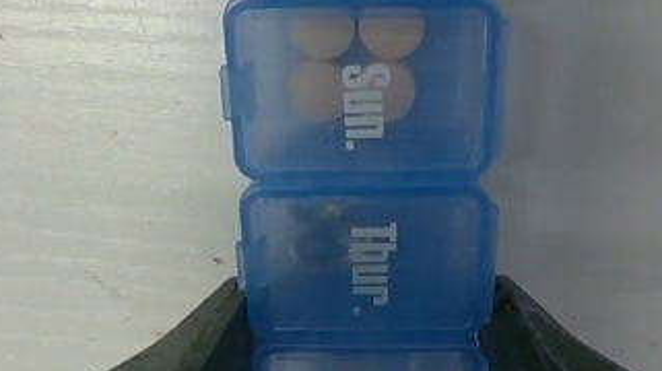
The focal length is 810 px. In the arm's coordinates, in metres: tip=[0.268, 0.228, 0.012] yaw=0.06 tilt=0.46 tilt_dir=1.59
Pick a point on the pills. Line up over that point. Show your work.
Pills: at (316, 87)
Spot straight below the gripper: (371, 291)
Error right in the image ~ -0.008 m
Error up in the image ~ 0.046 m
Image right, in the arm's axes = (cos(yaw), sin(yaw)) = (cos(0.06), sin(0.06)) = (0.998, 0.060)
Image up, in the arm's axes = (-sin(yaw), cos(yaw)) = (-0.060, 0.998)
Move = error right * image right + error up * image up = -0.008 * (0.998, 0.060) + 0.046 * (-0.060, 0.998) = (-0.011, 0.045) m
Target = tip + move = (0.268, 0.228) + (-0.011, 0.045) = (0.257, 0.273) m
Length of the move = sqrt((-0.011)**2 + 0.045**2) = 0.046 m
Lined up before moving (within 0.02 m)? 0.046 >= 0.02, so no
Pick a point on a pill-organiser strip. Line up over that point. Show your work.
Pill-organiser strip: at (363, 97)
Spot straight below the gripper: (371, 291)
Error right in the image ~ -0.001 m
Error up in the image ~ 0.043 m
Image right, in the arm's axes = (cos(yaw), sin(yaw)) = (cos(0.06), sin(0.06)) = (0.998, 0.060)
Image up, in the arm's axes = (-sin(yaw), cos(yaw)) = (-0.060, 0.998)
Move = error right * image right + error up * image up = -0.001 * (0.998, 0.060) + 0.043 * (-0.060, 0.998) = (-0.004, 0.043) m
Target = tip + move = (0.268, 0.228) + (-0.004, 0.043) = (0.264, 0.271) m
Length of the move = sqrt((-0.004)**2 + 0.043**2) = 0.043 m
Lined up before moving (within 0.02 m)? 0.043 >= 0.02, so no
